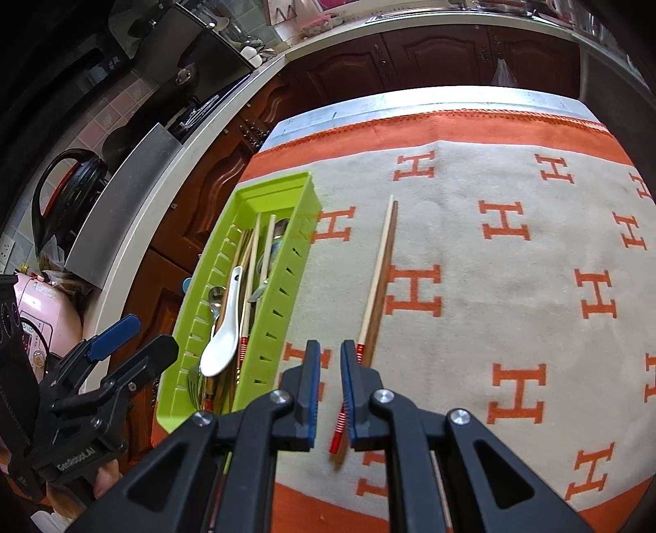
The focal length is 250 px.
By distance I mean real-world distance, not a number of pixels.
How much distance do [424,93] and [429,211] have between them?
0.288 m

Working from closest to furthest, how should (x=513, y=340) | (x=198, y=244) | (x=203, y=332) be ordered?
(x=513, y=340) → (x=203, y=332) → (x=198, y=244)

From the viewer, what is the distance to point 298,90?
2.349 feet

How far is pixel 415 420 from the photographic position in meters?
0.065

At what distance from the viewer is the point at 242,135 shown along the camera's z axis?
0.533 meters

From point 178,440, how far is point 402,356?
0.158 metres

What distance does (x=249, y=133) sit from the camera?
55.3 centimetres

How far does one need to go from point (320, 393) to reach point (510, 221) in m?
0.223

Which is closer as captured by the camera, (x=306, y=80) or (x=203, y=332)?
(x=203, y=332)

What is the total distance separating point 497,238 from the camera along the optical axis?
0.584 feet

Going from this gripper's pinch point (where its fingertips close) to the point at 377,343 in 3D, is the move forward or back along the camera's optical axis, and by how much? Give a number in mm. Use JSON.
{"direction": "forward", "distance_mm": 59}

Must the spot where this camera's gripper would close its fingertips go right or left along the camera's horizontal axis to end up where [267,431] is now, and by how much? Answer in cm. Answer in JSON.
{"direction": "left", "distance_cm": 1.9}

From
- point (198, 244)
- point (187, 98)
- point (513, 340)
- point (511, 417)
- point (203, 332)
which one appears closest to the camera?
point (511, 417)

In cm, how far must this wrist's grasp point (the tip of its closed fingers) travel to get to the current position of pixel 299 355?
9.0

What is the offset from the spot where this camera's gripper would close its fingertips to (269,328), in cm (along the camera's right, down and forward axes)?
(-5.1, 0.1, 7.1)

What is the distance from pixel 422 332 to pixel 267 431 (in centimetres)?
14.5

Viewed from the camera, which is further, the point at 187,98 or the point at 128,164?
the point at 187,98

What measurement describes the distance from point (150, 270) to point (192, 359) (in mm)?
234

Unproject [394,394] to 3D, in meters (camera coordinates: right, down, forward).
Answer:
(0.022, 0.039, 0.079)

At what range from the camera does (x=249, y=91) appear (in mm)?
502

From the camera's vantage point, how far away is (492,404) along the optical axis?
5.16 inches

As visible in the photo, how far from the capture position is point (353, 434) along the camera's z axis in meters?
0.067

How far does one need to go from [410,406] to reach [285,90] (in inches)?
36.70

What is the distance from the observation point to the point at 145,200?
1.221ft

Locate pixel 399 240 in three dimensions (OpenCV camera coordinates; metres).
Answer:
(0.063, -0.038, 0.218)

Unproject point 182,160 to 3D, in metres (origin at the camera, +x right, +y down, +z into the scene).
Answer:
(-0.282, -0.235, 0.380)
